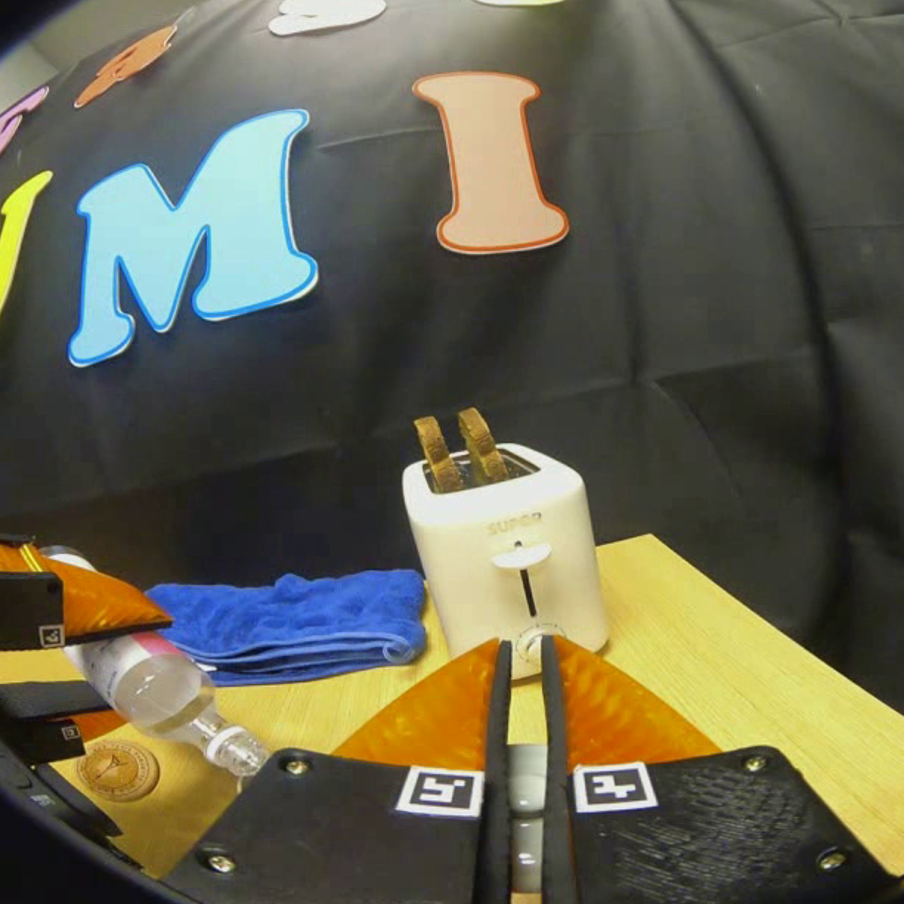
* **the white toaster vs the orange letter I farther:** The orange letter I.
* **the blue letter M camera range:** 405 mm.
